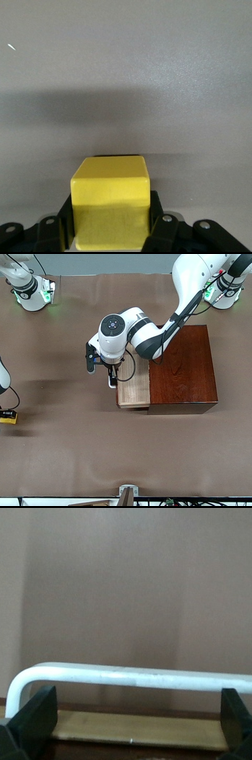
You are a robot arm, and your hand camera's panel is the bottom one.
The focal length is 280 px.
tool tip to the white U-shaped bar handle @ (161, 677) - 3 centimeters
